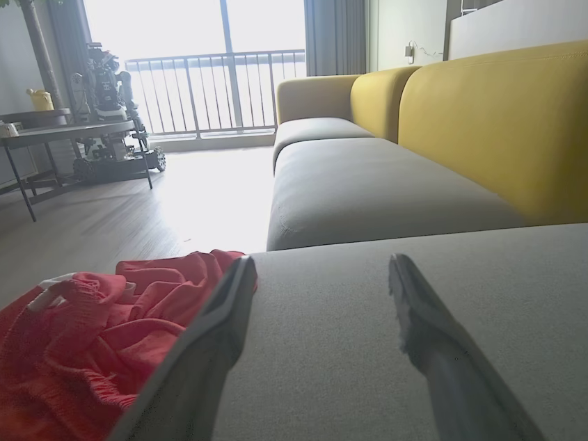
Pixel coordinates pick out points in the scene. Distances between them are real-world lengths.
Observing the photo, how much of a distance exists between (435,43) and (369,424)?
2.149 meters

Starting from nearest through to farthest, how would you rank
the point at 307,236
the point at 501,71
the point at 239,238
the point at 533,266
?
the point at 533,266, the point at 307,236, the point at 501,71, the point at 239,238

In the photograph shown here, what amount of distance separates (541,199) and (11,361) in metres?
0.906

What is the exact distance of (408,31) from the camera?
231.8cm

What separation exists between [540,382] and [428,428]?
10.6 cm

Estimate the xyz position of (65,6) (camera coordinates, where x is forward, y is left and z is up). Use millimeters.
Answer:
(3422, 2207, 2069)

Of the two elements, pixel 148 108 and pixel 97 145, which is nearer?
pixel 97 145

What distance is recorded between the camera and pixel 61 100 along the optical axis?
314.0 cm

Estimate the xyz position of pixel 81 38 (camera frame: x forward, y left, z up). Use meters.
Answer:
(3.513, 2.093, 1.800)

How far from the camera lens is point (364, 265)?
17.95 inches

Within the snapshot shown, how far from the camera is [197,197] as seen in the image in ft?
7.380

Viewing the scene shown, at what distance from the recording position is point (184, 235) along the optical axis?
1650 millimetres

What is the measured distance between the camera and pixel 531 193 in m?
0.739

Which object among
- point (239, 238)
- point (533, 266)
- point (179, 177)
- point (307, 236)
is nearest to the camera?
point (533, 266)

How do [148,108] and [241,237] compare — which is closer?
[241,237]

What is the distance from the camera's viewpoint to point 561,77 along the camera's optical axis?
0.659 meters

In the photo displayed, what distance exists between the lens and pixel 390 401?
254mm

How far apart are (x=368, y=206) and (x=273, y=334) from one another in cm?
48.2

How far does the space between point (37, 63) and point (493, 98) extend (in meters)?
3.491

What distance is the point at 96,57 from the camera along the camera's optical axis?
2.630 meters

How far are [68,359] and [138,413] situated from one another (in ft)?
0.842

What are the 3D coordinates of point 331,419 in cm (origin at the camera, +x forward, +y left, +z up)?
(24.7, -2.8, -15.0)

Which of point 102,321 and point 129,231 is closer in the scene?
point 102,321
